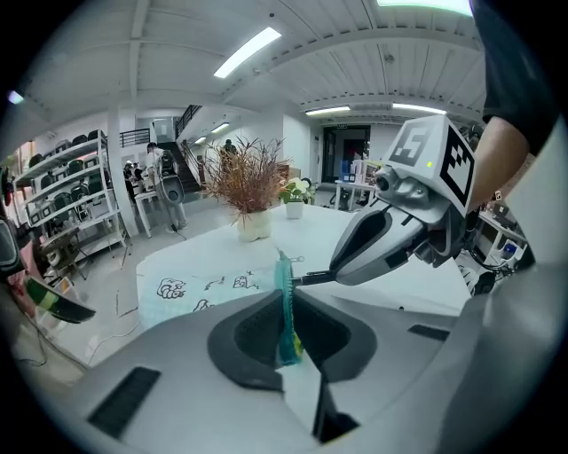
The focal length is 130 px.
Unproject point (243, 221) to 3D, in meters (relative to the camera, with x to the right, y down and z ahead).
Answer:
(-0.106, -0.012, 0.326)

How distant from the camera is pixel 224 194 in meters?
0.278

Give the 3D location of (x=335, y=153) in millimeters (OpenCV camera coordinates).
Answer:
(1897, -2813, 4672)

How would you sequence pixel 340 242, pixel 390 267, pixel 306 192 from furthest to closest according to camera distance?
pixel 306 192 > pixel 340 242 > pixel 390 267

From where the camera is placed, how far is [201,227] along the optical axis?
7.255 ft

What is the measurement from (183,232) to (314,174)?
452.1 centimetres

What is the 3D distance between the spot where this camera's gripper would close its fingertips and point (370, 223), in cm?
12.1

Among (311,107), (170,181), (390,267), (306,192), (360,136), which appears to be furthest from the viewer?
(360,136)

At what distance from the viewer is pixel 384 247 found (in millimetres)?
105

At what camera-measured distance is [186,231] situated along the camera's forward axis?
6.702ft

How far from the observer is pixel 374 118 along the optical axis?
321.1cm

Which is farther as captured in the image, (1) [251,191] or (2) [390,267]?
(1) [251,191]

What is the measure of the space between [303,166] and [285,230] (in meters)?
4.235

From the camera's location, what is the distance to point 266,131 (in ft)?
10.679

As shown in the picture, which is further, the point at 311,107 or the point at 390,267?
the point at 311,107

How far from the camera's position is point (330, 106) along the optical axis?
273.9 centimetres

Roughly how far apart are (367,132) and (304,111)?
8.032 feet

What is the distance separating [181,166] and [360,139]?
6856 millimetres

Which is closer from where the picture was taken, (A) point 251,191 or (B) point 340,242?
(B) point 340,242

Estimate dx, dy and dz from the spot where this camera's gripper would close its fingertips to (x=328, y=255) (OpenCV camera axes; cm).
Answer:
(9.1, 1.5, 18.9)

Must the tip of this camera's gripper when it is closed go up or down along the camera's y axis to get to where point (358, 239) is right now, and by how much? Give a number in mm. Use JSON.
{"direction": "up", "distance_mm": 36}

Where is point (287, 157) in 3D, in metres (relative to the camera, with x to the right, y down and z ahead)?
(0.054, -1.917, 3.490)

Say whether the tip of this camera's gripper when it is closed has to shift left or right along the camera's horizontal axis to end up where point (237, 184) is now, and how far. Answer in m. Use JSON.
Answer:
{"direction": "left", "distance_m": 0.111}

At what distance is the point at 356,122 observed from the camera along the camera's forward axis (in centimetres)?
364.0

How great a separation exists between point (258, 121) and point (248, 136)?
527 millimetres

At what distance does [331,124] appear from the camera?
13.404ft

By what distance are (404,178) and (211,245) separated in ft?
1.346
